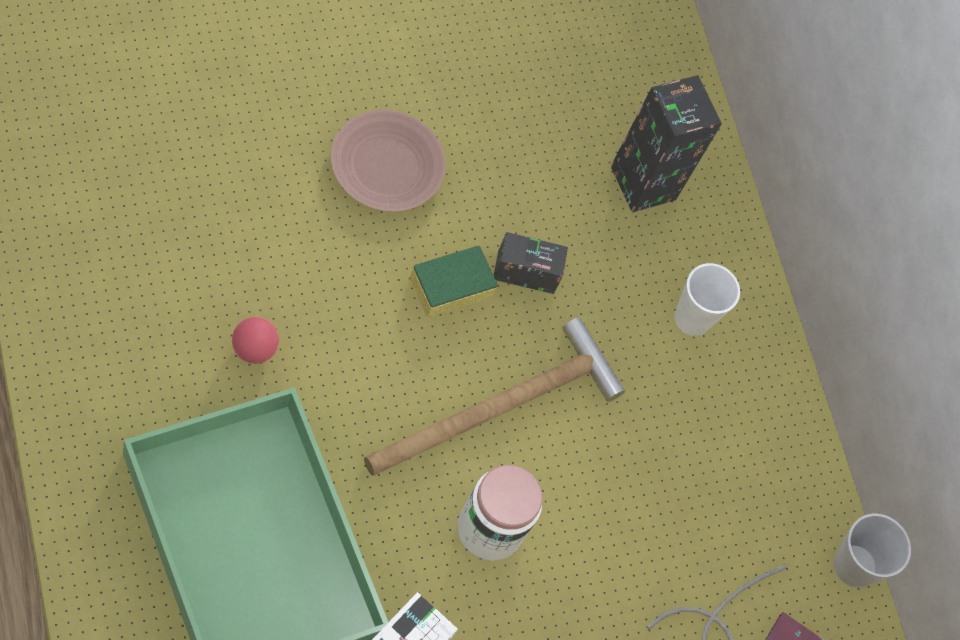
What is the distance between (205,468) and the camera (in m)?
2.36

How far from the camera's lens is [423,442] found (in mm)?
2405

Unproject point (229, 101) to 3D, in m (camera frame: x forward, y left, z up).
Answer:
(2.576, 0.322, 0.281)

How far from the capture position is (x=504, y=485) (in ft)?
7.53

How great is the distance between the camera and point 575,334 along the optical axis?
2.50 m

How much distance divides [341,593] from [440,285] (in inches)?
16.09

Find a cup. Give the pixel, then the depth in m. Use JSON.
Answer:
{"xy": [706, 298], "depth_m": 2.565}

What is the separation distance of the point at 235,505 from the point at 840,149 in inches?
38.87

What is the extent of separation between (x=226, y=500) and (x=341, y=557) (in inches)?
5.93

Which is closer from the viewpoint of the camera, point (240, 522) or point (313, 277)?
point (240, 522)

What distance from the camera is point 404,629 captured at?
2.15 m

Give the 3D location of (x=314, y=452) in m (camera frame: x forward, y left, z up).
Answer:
(2.353, 0.195, -0.156)

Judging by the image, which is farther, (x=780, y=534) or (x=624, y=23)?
(x=624, y=23)

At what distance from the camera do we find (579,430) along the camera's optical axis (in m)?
2.48

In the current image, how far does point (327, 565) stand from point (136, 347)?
1.160ft

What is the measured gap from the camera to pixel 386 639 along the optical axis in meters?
2.15

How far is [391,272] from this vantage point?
2.52 metres
